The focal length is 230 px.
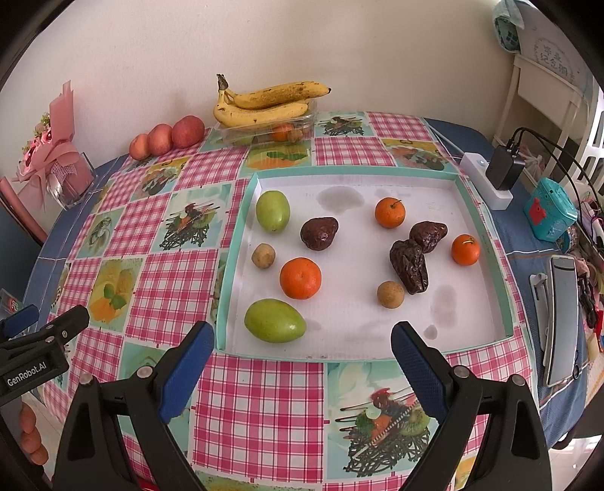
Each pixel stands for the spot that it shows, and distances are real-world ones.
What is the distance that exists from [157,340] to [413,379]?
0.848ft

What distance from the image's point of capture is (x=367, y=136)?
1.260ft

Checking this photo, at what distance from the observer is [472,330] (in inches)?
7.37

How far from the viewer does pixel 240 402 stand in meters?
0.18

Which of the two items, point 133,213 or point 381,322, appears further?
point 133,213

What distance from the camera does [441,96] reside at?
0.38 m

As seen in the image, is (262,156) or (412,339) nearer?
(412,339)

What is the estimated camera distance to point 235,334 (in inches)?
8.51

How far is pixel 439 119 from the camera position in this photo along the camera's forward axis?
1.396 ft

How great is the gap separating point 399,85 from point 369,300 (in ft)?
1.60

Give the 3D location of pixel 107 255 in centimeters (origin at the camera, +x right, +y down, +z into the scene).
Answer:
(-33.5, -0.7, 29.7)

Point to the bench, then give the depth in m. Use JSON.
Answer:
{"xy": [261, 407], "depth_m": 0.177}

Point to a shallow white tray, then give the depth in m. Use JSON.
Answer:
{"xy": [377, 340], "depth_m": 0.200}

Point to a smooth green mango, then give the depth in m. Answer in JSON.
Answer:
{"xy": [274, 320], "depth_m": 0.187}

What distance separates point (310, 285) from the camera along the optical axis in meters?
0.21

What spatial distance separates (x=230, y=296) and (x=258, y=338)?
5.5 centimetres

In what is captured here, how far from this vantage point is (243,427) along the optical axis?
16.6 centimetres

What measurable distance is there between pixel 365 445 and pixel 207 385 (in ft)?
0.52

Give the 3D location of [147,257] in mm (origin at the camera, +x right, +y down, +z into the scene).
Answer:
(-223, -4, 284)

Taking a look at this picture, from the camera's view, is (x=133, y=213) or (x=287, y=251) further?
(x=133, y=213)
